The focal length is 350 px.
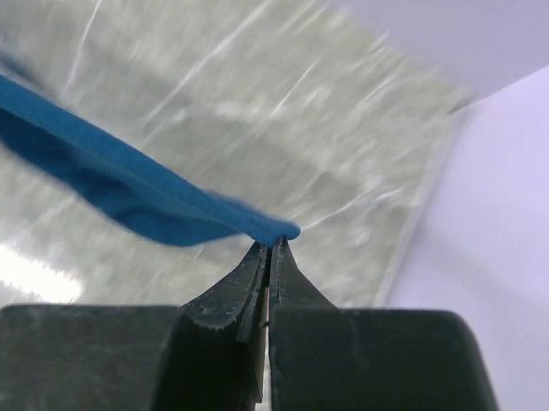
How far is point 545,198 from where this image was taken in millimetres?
359

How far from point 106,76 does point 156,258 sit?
0.246 m

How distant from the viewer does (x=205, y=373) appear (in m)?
0.046

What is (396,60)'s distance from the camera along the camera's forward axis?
53.8 centimetres

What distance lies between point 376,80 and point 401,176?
153 millimetres

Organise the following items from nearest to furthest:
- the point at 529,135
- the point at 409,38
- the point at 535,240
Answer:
the point at 535,240, the point at 529,135, the point at 409,38

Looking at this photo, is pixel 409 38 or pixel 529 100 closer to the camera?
pixel 529 100

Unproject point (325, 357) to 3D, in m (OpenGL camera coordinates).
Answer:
(0.005, -0.014, -0.031)

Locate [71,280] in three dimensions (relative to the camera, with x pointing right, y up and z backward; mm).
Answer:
(-247, -92, -425)

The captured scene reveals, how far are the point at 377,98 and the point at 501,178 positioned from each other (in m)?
0.209

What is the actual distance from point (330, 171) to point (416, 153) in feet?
0.477

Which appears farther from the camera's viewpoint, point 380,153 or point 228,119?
point 380,153

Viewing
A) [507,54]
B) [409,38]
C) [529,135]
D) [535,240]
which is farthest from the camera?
[409,38]

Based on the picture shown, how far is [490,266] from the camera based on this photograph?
15.10 inches

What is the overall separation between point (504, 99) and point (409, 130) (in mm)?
142

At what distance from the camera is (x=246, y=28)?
494 mm

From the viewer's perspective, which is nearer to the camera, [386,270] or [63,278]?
[63,278]

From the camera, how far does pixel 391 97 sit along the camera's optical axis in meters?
0.531

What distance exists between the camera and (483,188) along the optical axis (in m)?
0.455

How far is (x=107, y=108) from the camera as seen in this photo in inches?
17.68

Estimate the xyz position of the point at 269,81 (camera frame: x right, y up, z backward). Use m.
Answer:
(-0.007, 0.177, -0.495)

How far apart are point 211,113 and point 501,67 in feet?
1.394

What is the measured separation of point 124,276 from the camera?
43.8 centimetres
